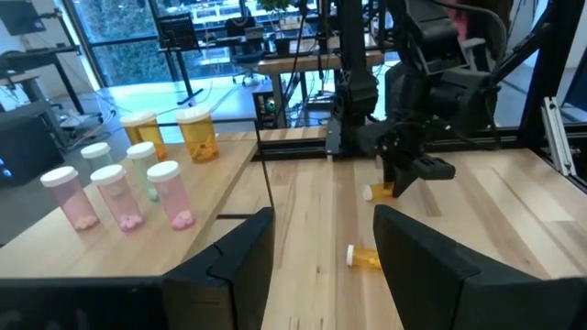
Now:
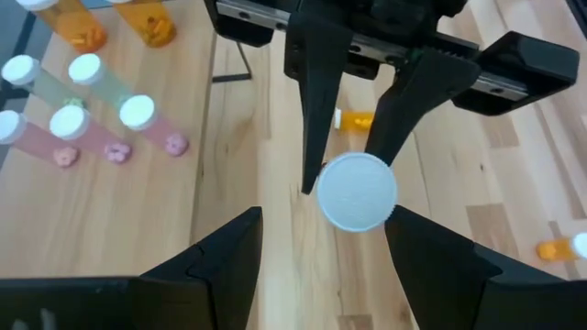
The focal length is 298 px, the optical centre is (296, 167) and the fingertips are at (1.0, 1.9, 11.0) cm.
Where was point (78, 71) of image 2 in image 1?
[134, 149]
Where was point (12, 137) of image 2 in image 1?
[58, 181]
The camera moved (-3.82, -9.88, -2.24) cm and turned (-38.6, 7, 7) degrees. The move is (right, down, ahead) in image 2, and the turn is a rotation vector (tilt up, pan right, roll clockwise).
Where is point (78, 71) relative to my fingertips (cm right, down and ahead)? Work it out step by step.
In image 1: (134, 149)
Lens distortion: small
With the camera's turn undone = (134, 149) rotated by (38.6, -7, -7) degrees = (0, -80)
Parallax in y = -80 - 71 = -151 px
Pixels from centre = -80 - 167 = -247 px
Depth = (focal length * move down - pixels from centre * move ahead) / parallax = (298 * (-9.88) - (-247) * (-2.24)) / (-151) = (-2944.24 - 553.28) / (-151) = -3497.52 / (-151) = 23.2 cm
Right of the camera: about -17.2 cm
Down from the camera: about -7.5 cm
From the fingertips = (right, down, depth) - fingertips = (-17.2, -7.5, 23.2) - (1.0, 1.9, 11.0) = (-18.2, -9.4, 12.2) cm
If I closed now, would that point be between the fingertips? no
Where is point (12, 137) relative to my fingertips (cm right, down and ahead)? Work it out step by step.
In image 1: (58, 181)
Lens distortion: small
With the camera's turn undone = (58, 181) rotated by (38.6, -7, -7) degrees = (-78, -15)
Parallax in y = -15 - 137 = -152 px
Pixels from centre = -15 - 167 = -182 px
Depth = (focal length * move down - pixels from centre * move ahead) / parallax = (298 * (-9.88) - (-182) * (-2.24)) / (-152) = (-2944.24 - 407.68) / (-152) = -3351.92 / (-152) = 22.1 cm
Right of the camera: about -21.4 cm
Down from the camera: about -2.2 cm
From the fingertips = (right, down, depth) - fingertips = (-21.4, -2.2, 22.1) - (1.0, 1.9, 11.0) = (-22.4, -4.1, 11.1) cm
If I closed now, would that point be between the fingertips? no
